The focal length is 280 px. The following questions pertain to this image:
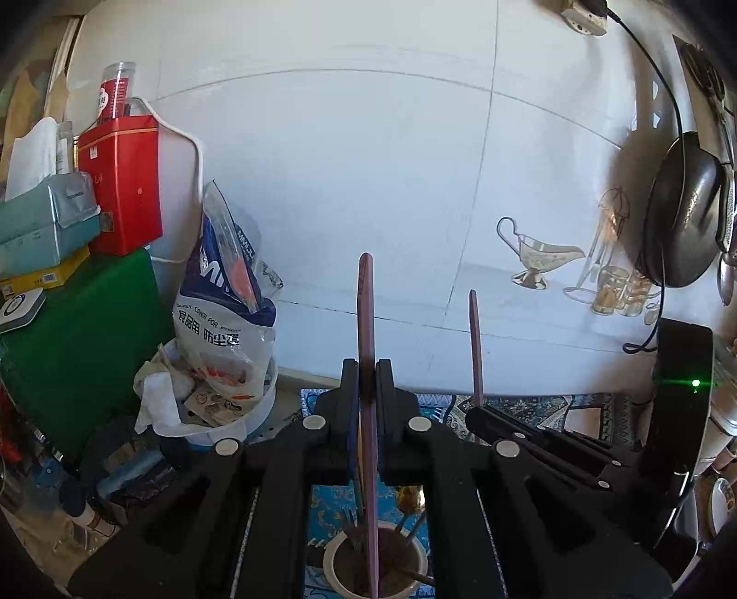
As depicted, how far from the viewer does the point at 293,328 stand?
39.3 cm

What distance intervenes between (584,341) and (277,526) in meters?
0.463

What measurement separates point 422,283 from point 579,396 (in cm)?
38.1

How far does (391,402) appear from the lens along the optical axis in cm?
8.8

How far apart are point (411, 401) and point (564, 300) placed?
1.107 feet

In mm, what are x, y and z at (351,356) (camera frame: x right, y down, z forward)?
(-26, 85, 401)

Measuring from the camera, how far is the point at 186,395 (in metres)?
0.312

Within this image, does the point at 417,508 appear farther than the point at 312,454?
Yes

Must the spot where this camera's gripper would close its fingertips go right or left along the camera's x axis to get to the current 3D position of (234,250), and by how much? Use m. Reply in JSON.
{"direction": "left", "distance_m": 0.121}

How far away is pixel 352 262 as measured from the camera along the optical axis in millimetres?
333

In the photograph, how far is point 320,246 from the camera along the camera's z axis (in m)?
0.328

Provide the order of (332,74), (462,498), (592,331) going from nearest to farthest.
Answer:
(462,498) → (332,74) → (592,331)

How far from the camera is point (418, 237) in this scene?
1.012 ft

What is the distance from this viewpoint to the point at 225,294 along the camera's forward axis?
23.2cm

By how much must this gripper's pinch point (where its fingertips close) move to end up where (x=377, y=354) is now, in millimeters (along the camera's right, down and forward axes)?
(12, 46, 264)

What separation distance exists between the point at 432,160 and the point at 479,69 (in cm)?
12.1

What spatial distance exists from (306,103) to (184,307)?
0.870 ft

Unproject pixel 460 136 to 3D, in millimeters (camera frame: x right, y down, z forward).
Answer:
(94, -165, 248)

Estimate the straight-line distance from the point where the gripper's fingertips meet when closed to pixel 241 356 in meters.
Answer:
0.208

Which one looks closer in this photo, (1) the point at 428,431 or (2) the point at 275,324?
(1) the point at 428,431

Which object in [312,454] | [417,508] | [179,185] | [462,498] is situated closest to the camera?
[462,498]

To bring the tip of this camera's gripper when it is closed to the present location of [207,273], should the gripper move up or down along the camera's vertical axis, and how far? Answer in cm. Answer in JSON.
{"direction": "up", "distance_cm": 5.6}

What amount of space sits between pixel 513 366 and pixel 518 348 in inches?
1.36

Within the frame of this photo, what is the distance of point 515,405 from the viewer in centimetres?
39.2

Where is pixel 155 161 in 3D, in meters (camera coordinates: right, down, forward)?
(-0.303, -0.192, 0.280)

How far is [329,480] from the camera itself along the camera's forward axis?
0.215 ft
